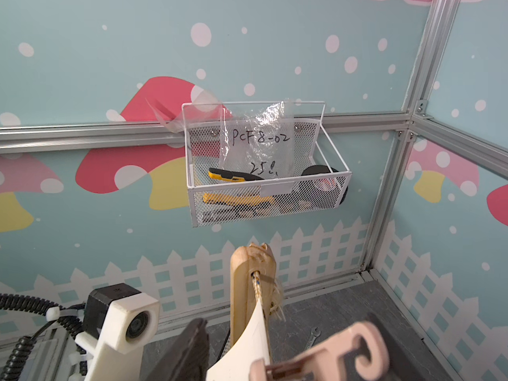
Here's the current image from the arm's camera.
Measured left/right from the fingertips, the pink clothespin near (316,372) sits 0.010 m to the right.
